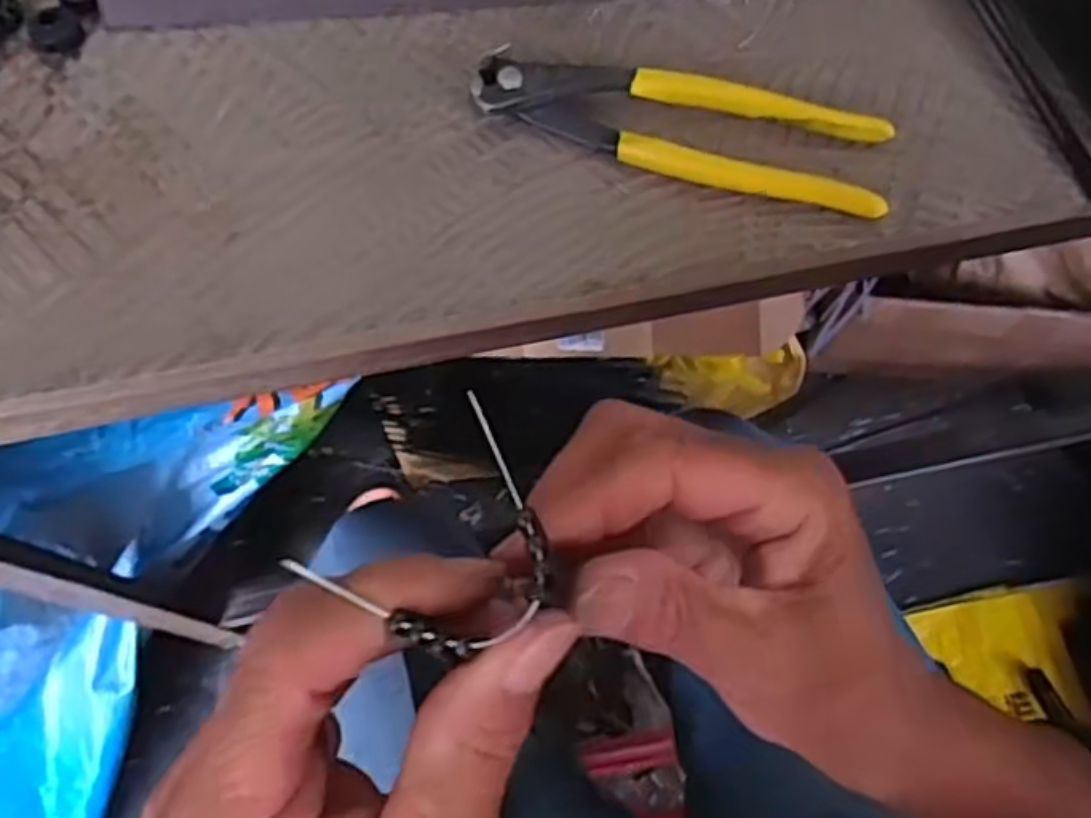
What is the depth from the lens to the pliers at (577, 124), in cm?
37.7
